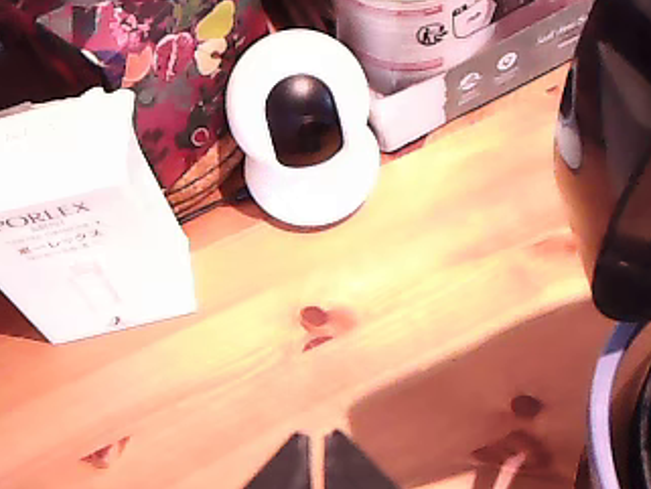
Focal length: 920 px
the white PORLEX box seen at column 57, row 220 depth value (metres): 0.466
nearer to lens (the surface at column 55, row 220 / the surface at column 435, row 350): surface at column 55, row 220
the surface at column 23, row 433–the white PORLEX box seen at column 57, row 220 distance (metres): 0.167
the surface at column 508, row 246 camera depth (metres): 0.587
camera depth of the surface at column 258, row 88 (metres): 0.531
